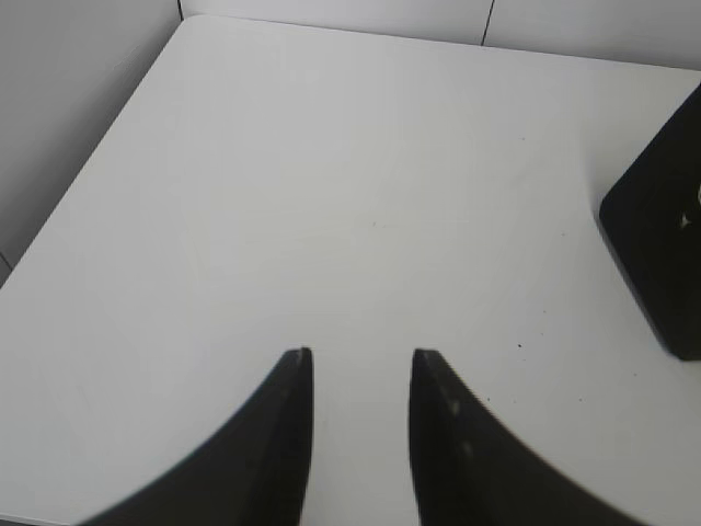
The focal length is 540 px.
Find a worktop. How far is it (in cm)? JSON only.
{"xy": [330, 198], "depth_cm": 47.6}
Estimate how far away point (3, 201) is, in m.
0.436
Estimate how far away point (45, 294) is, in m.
0.385
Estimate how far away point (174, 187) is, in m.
0.470
